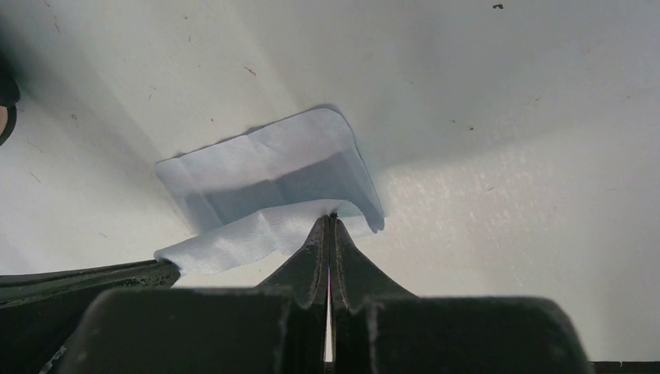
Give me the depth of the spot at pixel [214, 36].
15.1 cm
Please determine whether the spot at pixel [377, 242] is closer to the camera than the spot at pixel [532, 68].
No
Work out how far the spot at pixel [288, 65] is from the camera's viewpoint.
14.6 cm
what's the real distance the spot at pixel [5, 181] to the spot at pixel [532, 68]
40.7 cm
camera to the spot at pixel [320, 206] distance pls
16.4 cm
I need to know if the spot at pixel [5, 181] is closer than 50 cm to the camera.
Yes
